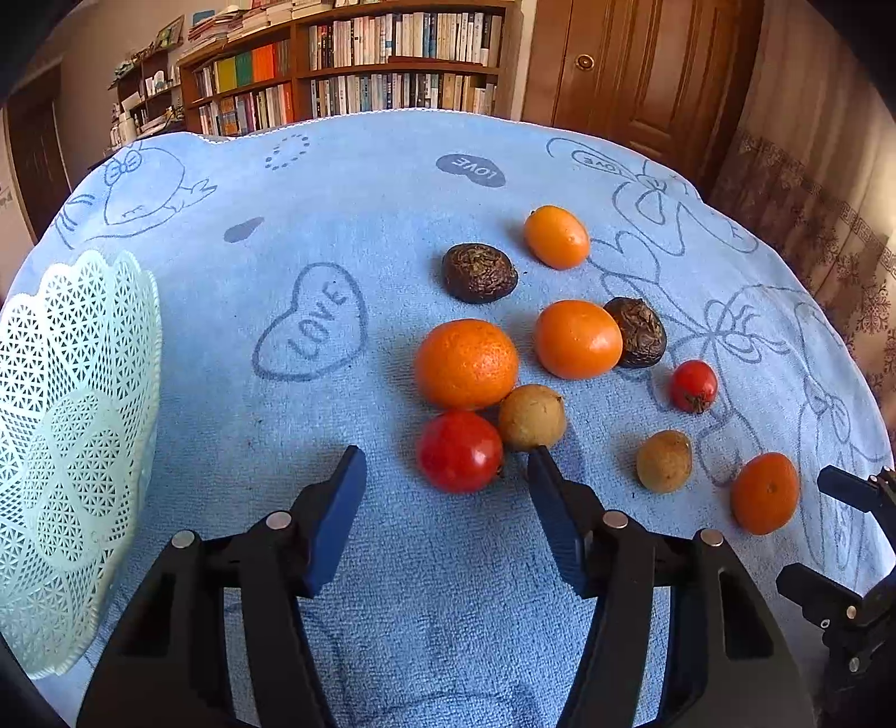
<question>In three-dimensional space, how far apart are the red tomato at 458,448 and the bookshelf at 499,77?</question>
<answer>Close to 48.1 inches.</answer>
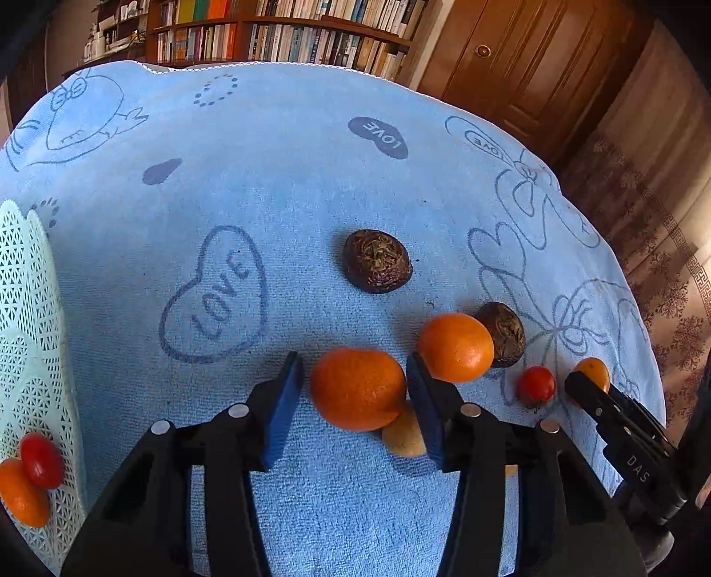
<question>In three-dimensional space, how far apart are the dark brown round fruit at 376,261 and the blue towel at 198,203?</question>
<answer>Close to 4.8 inches.</answer>
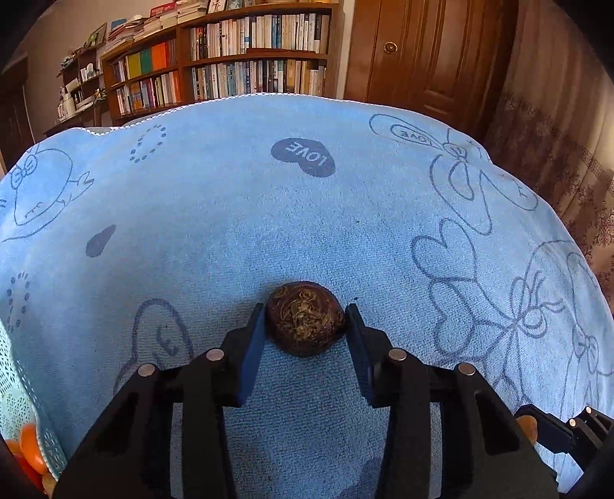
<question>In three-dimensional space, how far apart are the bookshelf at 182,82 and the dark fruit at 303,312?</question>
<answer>Close to 58.2 inches.</answer>
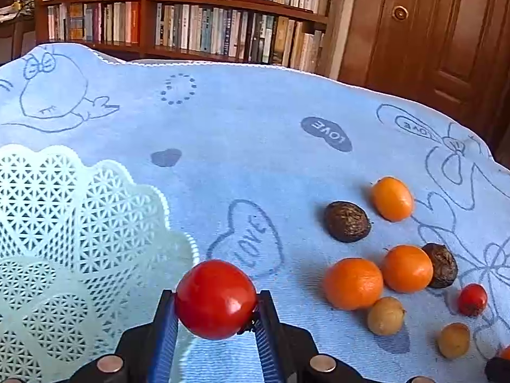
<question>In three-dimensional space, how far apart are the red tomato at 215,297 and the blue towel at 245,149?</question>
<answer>Close to 10.2 inches.</answer>
